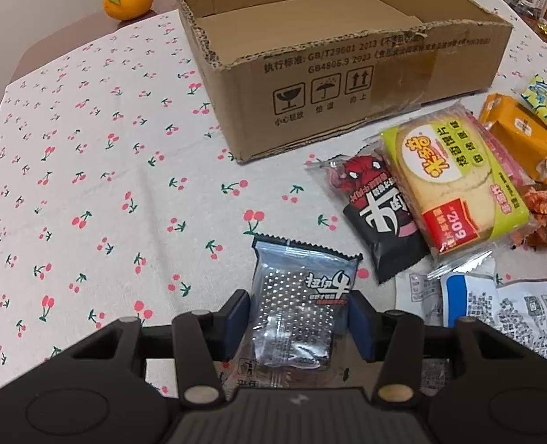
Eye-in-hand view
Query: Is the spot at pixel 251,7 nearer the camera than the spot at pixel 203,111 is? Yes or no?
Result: No
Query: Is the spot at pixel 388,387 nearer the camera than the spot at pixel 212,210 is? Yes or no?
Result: Yes
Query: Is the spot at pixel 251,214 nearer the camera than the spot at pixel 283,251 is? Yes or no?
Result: No
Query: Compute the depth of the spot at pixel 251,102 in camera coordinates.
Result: 17.4 cm
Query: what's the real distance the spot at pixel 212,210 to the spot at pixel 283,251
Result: 6.5 cm
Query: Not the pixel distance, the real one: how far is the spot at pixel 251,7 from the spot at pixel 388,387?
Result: 40.6 cm
